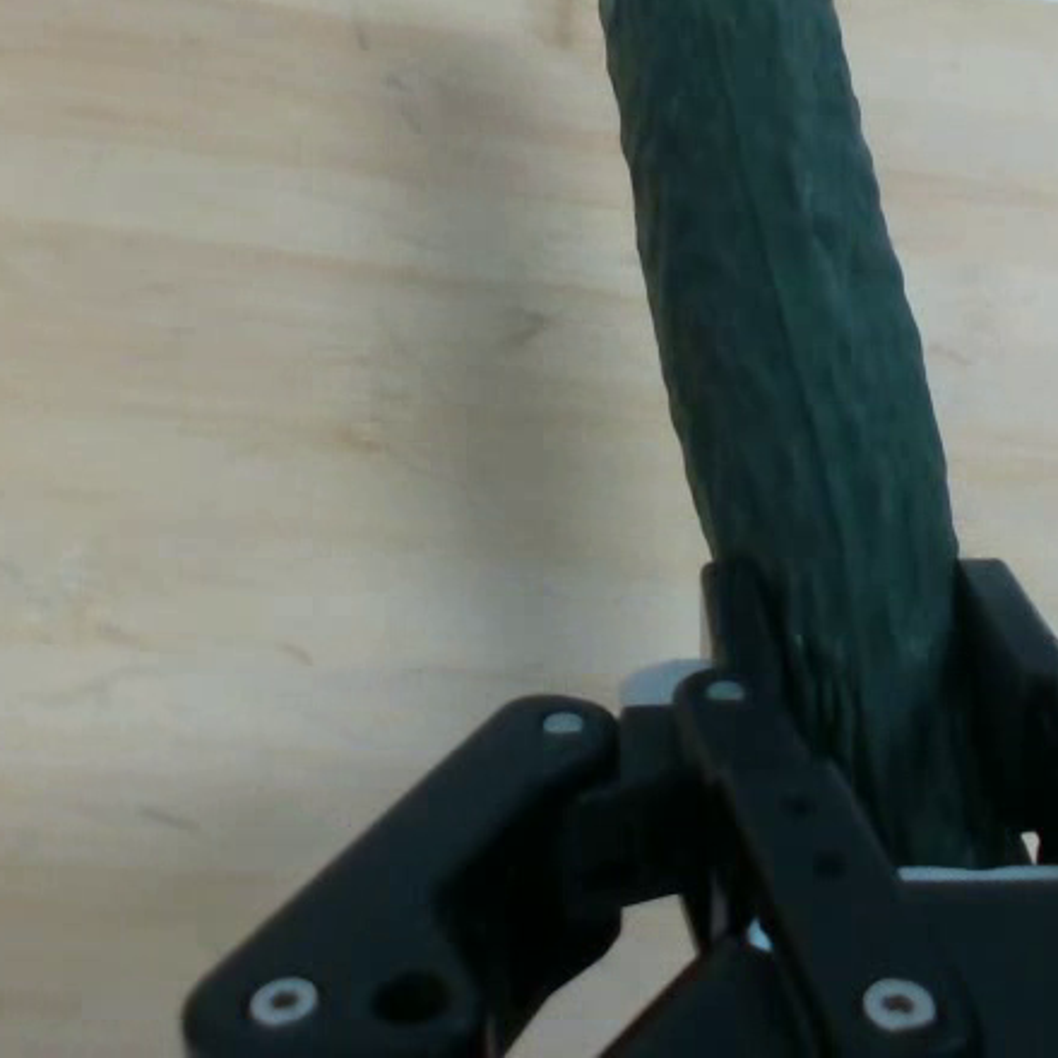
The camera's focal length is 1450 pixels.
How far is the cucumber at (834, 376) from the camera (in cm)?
19.1
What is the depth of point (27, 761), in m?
0.263
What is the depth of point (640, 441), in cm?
32.0
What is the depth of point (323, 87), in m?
0.351
